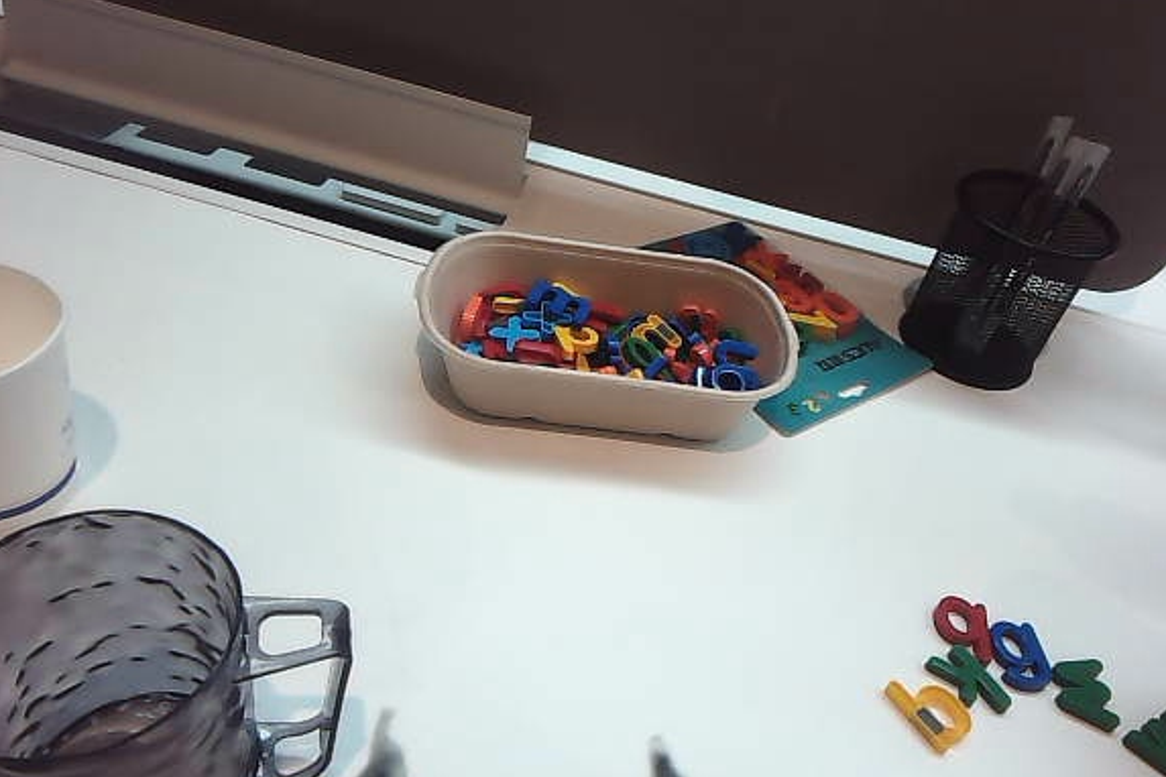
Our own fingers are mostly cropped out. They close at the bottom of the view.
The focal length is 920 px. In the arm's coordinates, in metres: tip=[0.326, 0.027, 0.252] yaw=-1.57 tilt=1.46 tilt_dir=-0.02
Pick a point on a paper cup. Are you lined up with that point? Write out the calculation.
Paper cup: at (3, 420)
Going straight down, the gripper lands: below the picture
Error right in the picture ≈ -0.181 m
Error up in the picture ≈ 0.195 m
Picture right, in the arm's axes = (cos(yaw), sin(yaw)) = (cos(-1.57), sin(-1.57)) = (0.001, -1.000)
Picture up, in the arm's axes = (-sin(yaw), cos(yaw)) = (1.000, 0.001)
Move = error right × picture right + error up × picture up = -0.181 × (0.001, -1.000) + 0.195 × (1.000, 0.001) = (0.195, 0.181) m
Target = tip + move = (0.326, 0.027) + (0.195, 0.181) = (0.521, 0.208) m
Distance to move = √(0.195² + 0.181²) = 0.266 m
Lined up (within 0.02 m)? 0.266 ≥ 0.02, so no
